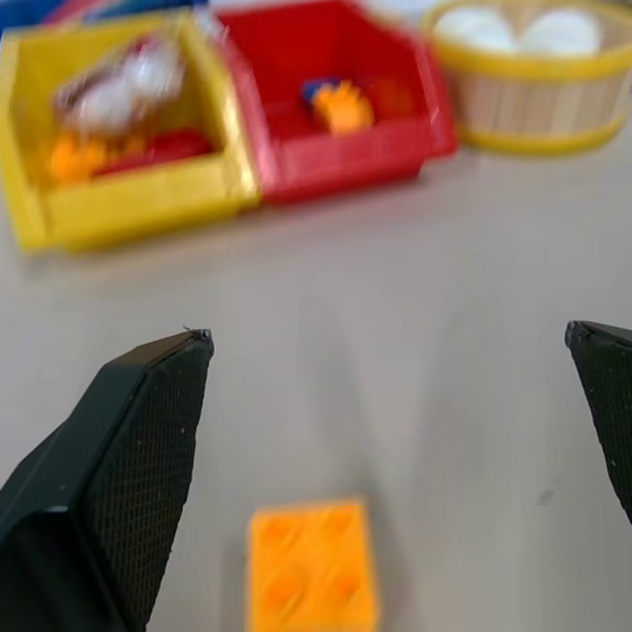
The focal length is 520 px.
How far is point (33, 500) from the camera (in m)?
0.06
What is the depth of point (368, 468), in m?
0.18
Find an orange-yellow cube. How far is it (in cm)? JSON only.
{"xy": [310, 566], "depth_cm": 13.4}
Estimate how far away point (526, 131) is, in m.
0.33
